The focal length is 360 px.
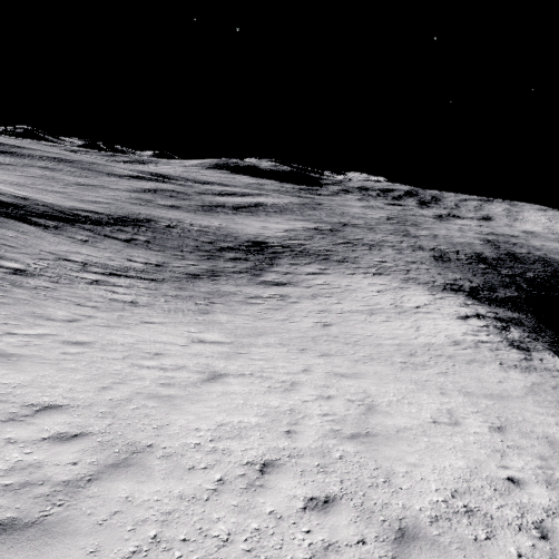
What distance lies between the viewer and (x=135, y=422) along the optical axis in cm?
662

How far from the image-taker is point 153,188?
229 feet

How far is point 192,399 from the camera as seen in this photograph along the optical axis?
813 centimetres

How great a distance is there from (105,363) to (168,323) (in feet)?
18.1

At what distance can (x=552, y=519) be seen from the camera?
220 inches

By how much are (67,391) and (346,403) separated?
6.40 meters

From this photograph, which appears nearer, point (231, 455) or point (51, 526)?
point (51, 526)

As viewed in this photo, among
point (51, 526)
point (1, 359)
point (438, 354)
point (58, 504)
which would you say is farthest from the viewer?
point (438, 354)

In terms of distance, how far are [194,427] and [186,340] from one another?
6110mm

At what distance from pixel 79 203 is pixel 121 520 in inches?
1672

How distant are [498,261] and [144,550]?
57219mm

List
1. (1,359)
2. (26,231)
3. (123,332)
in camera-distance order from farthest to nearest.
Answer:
(26,231)
(123,332)
(1,359)

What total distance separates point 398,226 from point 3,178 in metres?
61.8

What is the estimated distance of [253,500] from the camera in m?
5.01

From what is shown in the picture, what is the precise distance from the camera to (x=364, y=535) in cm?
469

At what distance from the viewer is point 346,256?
39950 mm

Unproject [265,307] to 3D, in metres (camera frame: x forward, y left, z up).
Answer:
(20.52, 0.80, -1.64)

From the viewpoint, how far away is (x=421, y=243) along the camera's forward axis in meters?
54.9

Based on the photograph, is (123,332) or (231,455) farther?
(123,332)

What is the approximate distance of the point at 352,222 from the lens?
66.7 metres

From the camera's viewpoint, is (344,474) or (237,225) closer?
(344,474)

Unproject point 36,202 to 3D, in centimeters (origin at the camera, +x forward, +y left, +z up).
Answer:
(3380, 2332, 741)

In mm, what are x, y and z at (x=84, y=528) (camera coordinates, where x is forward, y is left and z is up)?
(4089, 2243, -2857)
